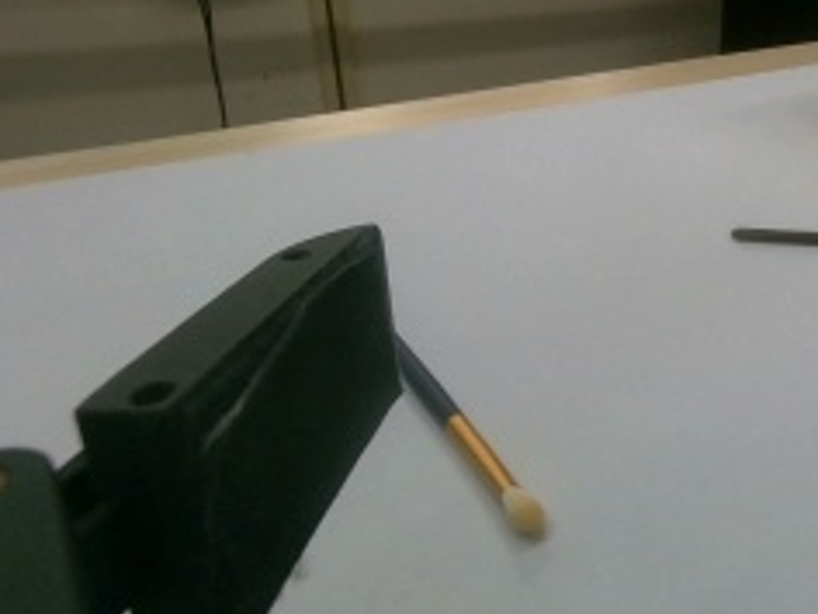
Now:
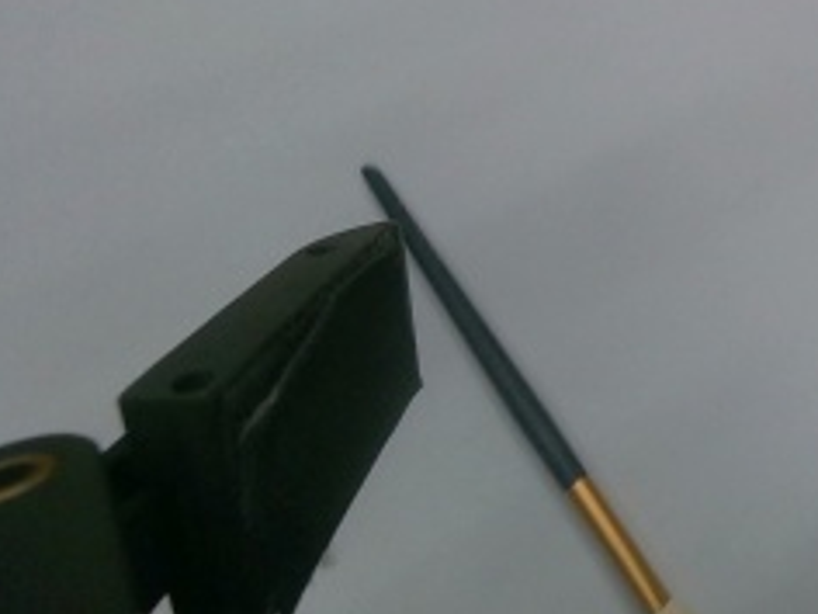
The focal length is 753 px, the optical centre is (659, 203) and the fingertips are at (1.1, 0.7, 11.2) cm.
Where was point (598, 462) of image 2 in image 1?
[473, 409]
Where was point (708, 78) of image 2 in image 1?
[592, 235]
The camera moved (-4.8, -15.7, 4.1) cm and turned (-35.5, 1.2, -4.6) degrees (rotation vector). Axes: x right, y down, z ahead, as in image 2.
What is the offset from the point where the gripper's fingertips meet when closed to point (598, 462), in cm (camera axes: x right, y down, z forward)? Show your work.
In image 1: (473, 409)
Lens distortion: small
Without the rotation = (473, 409) rotated by (35.5, -1.2, 4.6) degrees = (452, -91)
Disparity in y = -91 - 462 = -553 px
Pixels from centre = -91 - 203 = -294 px
Depth = (focal length · move down - pixels from centre · move ahead) / disparity = (753 · (-15.7) - (-294) · 4.1) / (-553) = (-11822.1 - (-1205.4)) / (-553) = -10616.7 / (-553) = 19.2 cm
Right of the camera = (x - centre x) · depth / focal length = (598 - 659) · 19.2 / 753 = -1.6 cm
Down from the camera = (y - centre y) · depth / focal length = (462 - 203) · 19.2 / 753 = 6.6 cm
Offset = (right, down, depth) - fingertips = (-1.6, 6.6, 19.2) - (1.1, 0.7, 11.2) = (-2.7, 5.9, 8.0) cm
If I closed now, would that point be between the fingertips? no
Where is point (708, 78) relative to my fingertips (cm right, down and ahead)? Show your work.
In image 1: (592, 235)
Lens distortion: small
Without the rotation = (592, 235) rotated by (35.5, -1.2, 4.6) degrees = (580, -295)
Disparity in y = -295 - 78 = -373 px
Pixels from centre = -295 - 203 = -498 px
Depth = (focal length · move down - pixels from centre · move ahead) / disparity = (753 · (-15.7) - (-498) · 4.1) / (-373) = (-11822.1 - (-2041.8)) / (-373) = -9780.3 / (-373) = 26.2 cm
Right of the camera = (x - centre x) · depth / focal length = (708 - 659) · 26.2 / 753 = 1.7 cm
Down from the camera = (y - centre y) · depth / focal length = (78 - 203) · 26.2 / 753 = -4.3 cm
Offset = (right, down, depth) - fingertips = (1.7, -4.3, 26.2) - (1.1, 0.7, 11.2) = (0.6, -5.0, 15.0) cm
If I closed now, would that point be between the fingertips? no
